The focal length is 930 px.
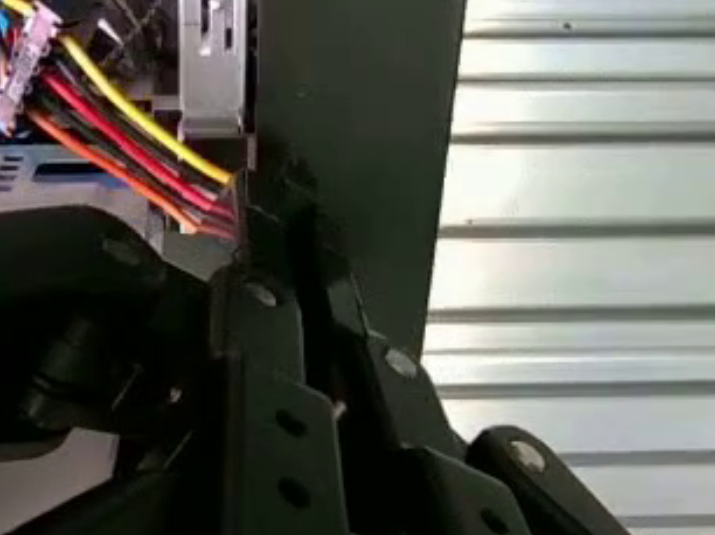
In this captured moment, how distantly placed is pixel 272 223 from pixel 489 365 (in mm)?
284

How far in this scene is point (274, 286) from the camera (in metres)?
0.130

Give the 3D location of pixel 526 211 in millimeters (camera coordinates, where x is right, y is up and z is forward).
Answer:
(66, 22, 384)

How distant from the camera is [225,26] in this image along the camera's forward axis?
0.161 m

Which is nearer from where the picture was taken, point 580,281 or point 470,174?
point 470,174

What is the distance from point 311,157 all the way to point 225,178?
0.016 meters

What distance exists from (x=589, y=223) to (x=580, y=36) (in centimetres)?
7.7

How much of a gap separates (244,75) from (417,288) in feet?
0.177

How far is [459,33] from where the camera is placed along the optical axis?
0.538 feet

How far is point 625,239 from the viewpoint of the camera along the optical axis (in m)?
0.398

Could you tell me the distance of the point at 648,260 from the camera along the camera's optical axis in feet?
1.327

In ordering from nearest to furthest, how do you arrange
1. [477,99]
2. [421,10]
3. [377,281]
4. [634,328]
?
[421,10], [377,281], [477,99], [634,328]

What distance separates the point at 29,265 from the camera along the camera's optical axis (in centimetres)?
10.1

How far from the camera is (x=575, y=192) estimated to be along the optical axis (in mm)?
384

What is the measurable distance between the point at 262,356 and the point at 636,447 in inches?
14.77

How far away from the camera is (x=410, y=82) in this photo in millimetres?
166

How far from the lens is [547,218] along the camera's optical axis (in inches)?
15.26

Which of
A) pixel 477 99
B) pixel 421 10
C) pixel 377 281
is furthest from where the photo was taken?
pixel 477 99

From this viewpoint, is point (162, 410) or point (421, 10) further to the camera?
point (421, 10)

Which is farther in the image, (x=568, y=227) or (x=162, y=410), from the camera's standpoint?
(x=568, y=227)

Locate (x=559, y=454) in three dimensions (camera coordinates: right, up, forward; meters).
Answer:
(0.092, -0.087, 0.448)

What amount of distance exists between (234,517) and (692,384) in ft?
1.297

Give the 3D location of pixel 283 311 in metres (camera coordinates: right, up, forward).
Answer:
(-0.010, -0.006, 0.127)
